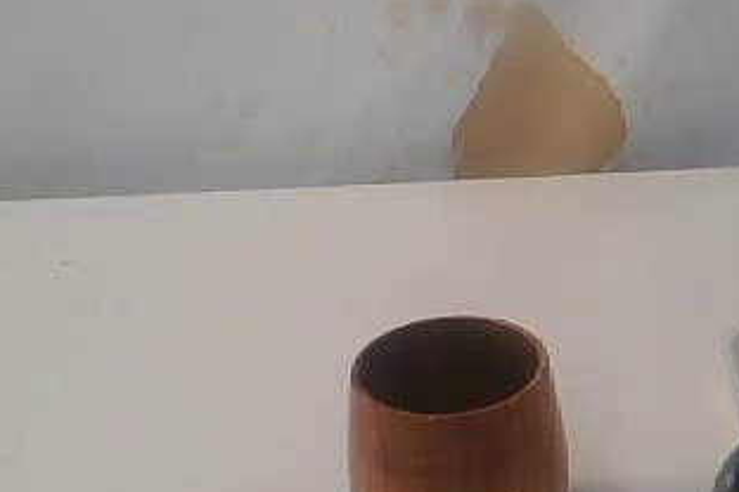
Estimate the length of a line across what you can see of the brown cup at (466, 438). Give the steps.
True size ≈ 6.9 cm
Edges: (352, 463), (561, 419)
Apparent size = √((561 − 352)² + (463 − 419)²) = 214 px
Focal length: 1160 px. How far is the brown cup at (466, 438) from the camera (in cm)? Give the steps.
Distance = focal length × true size ÷ apparent size = 1160 × 6.9 ÷ 214 = 37.4 cm
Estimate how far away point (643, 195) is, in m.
0.682
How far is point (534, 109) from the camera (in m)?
0.723
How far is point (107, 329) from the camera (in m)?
0.576
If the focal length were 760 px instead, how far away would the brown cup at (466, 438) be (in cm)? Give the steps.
Distance = focal length × true size ÷ apparent size = 760 × 6.9 ÷ 214 = 24.5 cm
